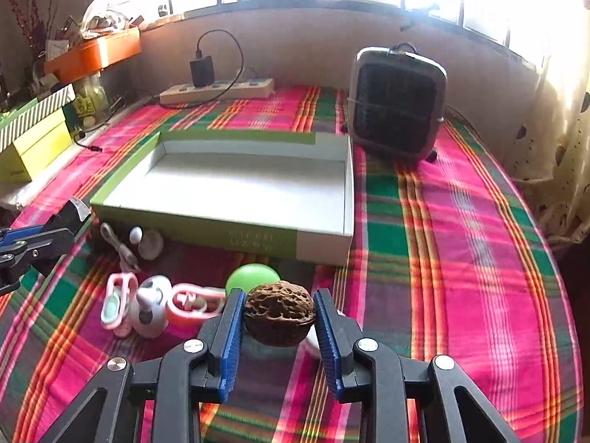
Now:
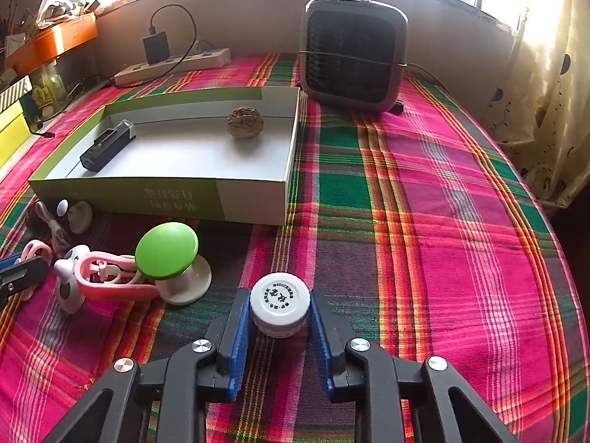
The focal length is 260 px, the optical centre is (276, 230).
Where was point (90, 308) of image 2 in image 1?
[171, 333]
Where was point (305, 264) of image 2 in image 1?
[358, 302]
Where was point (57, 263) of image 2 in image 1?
[139, 292]
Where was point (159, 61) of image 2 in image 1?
[205, 85]
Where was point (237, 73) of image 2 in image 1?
[283, 107]
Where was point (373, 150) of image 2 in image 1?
[411, 201]
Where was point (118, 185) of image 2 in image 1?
[198, 223]
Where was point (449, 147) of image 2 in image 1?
[475, 196]
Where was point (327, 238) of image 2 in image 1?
[374, 281]
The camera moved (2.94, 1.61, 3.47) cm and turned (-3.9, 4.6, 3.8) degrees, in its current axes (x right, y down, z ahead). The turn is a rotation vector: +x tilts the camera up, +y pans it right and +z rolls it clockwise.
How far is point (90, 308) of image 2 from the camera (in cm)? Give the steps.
In image 1: (171, 333)
Lens distortion: too large to triangulate
Depth ≈ 12.2 cm
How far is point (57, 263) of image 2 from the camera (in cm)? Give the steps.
In image 1: (139, 292)
Lens distortion: too large to triangulate
Depth ≈ 11.2 cm
